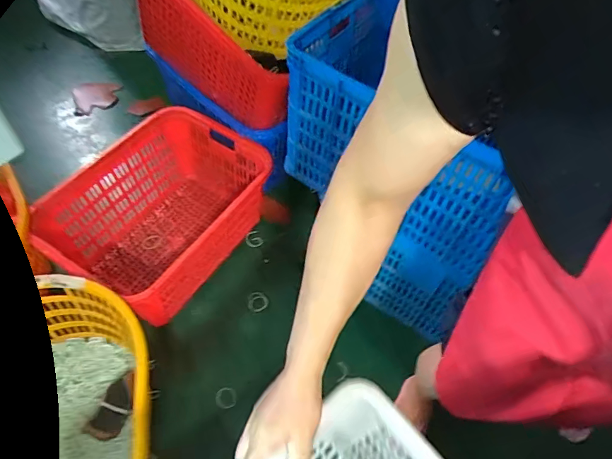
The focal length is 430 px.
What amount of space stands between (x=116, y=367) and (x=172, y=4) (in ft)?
3.08

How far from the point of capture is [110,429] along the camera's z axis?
0.98m

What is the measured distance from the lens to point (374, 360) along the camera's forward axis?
48.84 inches

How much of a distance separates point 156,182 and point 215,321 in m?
0.48

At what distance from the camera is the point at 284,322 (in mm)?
1208

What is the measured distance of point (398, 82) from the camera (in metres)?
0.30

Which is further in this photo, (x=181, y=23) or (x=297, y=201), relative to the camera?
(x=297, y=201)

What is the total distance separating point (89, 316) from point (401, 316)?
0.80 metres

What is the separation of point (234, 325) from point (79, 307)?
1.281 feet

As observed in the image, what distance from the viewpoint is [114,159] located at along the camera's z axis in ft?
3.97

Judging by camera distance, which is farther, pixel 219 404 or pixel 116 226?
pixel 116 226

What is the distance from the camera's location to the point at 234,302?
3.964 feet

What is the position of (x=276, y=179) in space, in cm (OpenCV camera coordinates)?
(-9.7, -16.7, 140.5)

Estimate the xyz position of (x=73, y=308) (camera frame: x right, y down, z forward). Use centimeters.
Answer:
(-55.5, 18.9, 101.4)

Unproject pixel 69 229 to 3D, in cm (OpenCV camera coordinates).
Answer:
(-65.7, -0.1, 118.3)

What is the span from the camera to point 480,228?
0.79 meters

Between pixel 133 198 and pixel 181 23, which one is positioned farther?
pixel 133 198

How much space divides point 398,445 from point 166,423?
2.372 ft

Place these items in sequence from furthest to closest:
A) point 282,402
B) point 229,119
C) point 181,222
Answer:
point 181,222 → point 229,119 → point 282,402

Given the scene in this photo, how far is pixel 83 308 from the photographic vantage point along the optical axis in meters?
1.01

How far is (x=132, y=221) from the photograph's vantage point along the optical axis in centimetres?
131.8

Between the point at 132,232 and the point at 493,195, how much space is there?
104.7 centimetres

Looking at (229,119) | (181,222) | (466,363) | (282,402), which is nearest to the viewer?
(282,402)
